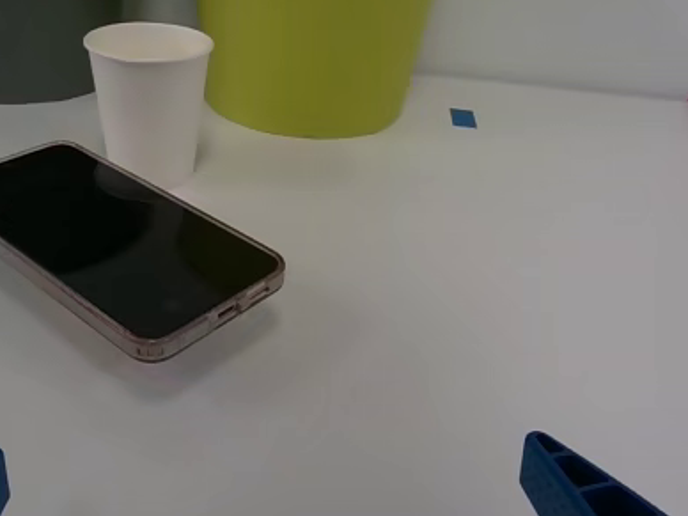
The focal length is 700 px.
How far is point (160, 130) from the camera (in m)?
0.39
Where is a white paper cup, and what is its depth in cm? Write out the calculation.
Pixel: (151, 93)
Opposite edges: (99, 95), (200, 111)
Size in pixels = √((200 - 99)² + (111 - 95)²) = 102 px
Real size ≈ 5.8 cm
Depth = focal length · real size / size in pixels = 700 · 5.8 / 102 = 39.8 cm
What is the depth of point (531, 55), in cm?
62.5
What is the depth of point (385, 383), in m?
0.29
